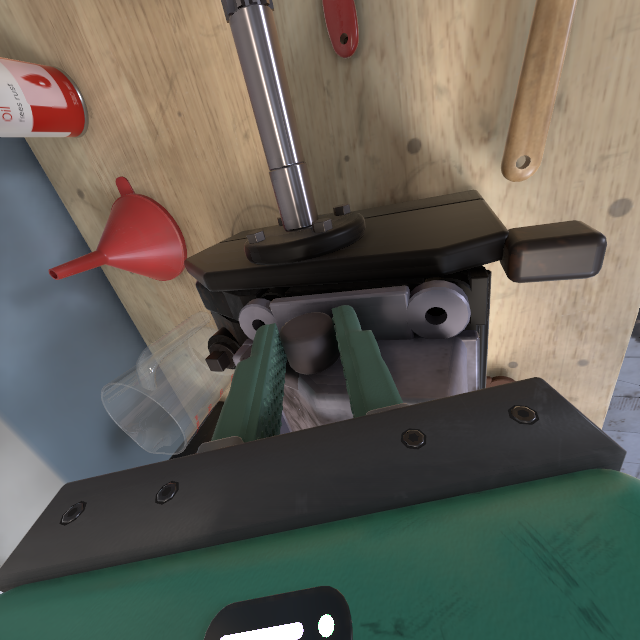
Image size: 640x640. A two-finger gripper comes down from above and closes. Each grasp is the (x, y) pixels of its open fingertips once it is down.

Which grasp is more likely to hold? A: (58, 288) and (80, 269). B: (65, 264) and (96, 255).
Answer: B

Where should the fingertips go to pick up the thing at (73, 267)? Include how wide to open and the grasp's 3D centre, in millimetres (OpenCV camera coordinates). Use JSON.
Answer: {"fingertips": [[75, 226], [100, 299]], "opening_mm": 85, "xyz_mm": [-249, -59, 316]}

